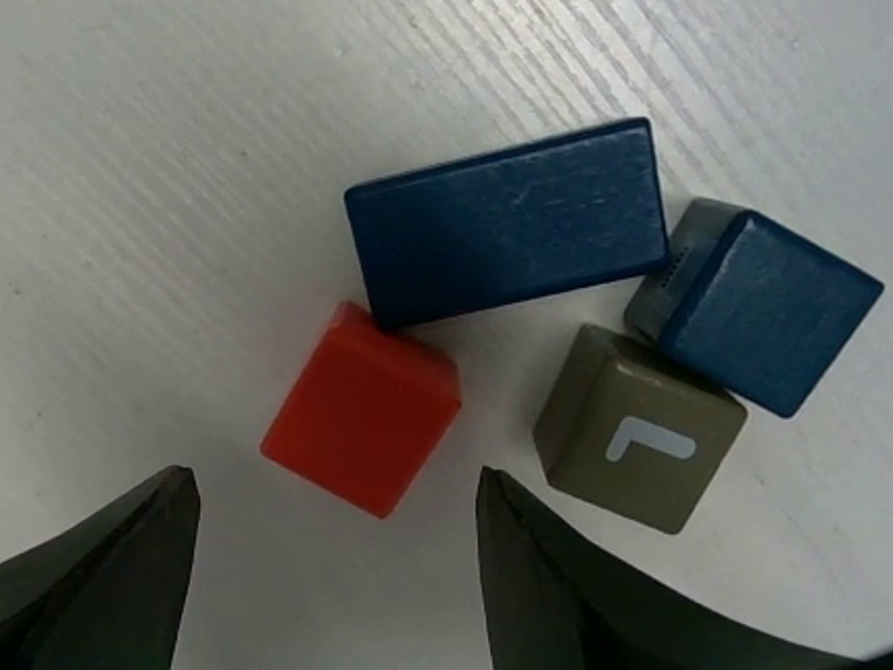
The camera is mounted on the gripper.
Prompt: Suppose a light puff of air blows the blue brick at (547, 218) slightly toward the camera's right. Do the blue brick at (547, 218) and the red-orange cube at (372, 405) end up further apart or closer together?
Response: further apart

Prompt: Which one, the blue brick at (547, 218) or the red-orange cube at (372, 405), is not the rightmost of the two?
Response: the red-orange cube

